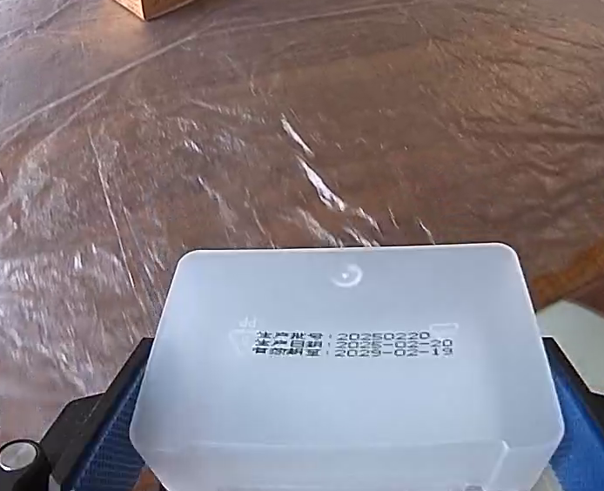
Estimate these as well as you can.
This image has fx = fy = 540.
Guess how far the spot at (322, 274) is from the lens. 109 mm
I'm wondering how far the spot at (422, 340) is from the spot at (322, 274). 25 mm
Compute the depth of the spot at (407, 35) in camera coordinates. 265 mm
Give the depth of the spot at (440, 310) relative to the camera. 101 mm
